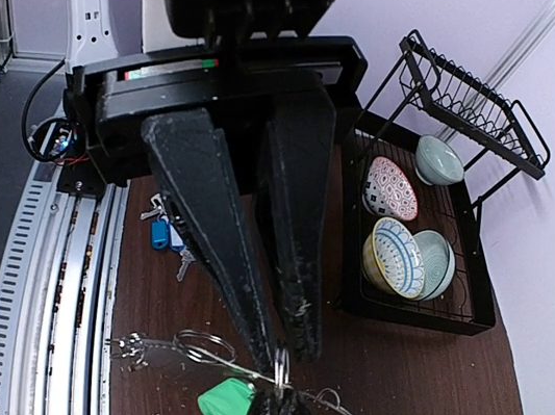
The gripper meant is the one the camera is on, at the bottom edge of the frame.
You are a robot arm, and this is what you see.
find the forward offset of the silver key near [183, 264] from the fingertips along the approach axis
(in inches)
Roughly 12 inches.
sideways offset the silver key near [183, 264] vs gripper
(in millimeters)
Best guess: 116 millimeters left.
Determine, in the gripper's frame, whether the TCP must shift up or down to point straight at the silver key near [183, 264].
Shift down.
